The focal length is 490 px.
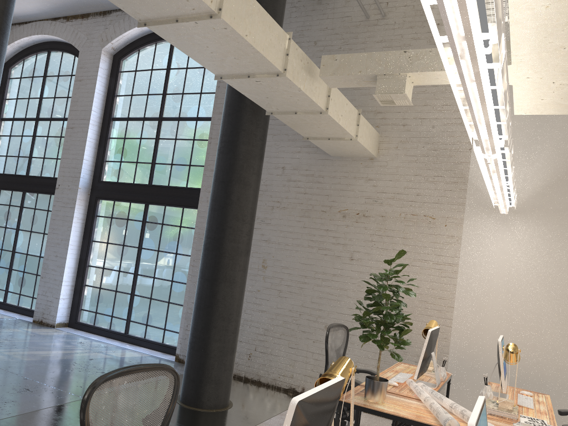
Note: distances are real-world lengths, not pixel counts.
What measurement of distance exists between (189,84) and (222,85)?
95 centimetres

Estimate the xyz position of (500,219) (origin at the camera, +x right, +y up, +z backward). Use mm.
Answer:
(2337, 13, -5321)

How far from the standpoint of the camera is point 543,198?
5.16 meters

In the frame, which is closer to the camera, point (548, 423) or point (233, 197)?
point (548, 423)

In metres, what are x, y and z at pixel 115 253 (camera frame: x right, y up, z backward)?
(-2.77, -0.55, -8.08)

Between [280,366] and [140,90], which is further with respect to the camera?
[140,90]

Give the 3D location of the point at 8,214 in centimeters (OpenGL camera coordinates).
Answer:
(-526, 11, -938)

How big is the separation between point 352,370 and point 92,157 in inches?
288

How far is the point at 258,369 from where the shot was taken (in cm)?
635

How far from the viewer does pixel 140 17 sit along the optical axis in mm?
3058

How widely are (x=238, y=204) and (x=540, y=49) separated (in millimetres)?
3139

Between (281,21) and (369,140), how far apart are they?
167 centimetres

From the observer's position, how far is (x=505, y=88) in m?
2.05

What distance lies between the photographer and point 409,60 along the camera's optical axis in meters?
3.58

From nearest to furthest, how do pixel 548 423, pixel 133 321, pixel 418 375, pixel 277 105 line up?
1. pixel 548 423
2. pixel 418 375
3. pixel 277 105
4. pixel 133 321

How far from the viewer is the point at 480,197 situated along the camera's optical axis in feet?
17.8

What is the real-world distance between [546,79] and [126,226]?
6488mm

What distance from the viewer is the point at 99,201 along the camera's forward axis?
837cm

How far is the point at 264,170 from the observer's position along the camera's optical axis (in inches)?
263

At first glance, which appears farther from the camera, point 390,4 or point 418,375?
point 390,4

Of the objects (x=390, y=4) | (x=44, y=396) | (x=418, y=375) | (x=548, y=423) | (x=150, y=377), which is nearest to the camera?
(x=150, y=377)

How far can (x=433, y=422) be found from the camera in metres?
3.11

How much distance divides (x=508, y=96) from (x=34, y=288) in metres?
8.75
